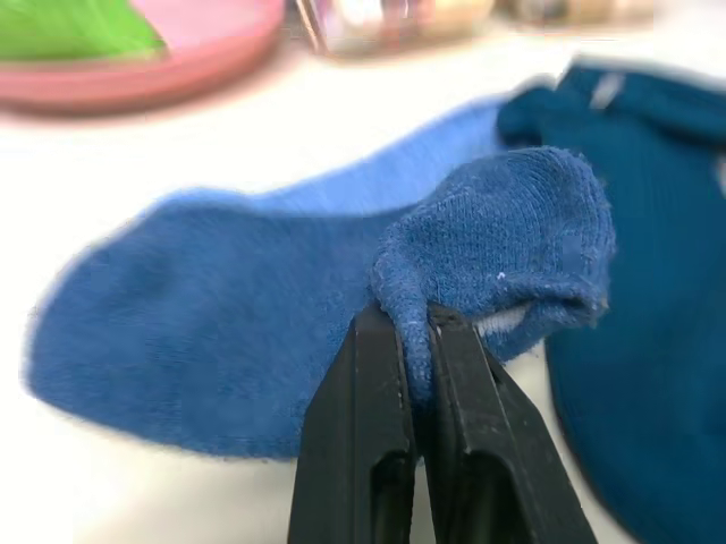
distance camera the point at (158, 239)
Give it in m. 0.135 metres
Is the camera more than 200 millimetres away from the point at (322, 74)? Yes
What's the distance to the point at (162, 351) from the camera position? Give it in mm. 109 millimetres
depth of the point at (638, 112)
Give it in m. 0.203 metres
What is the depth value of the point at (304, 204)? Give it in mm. 163 millimetres
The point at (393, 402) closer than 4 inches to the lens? Yes
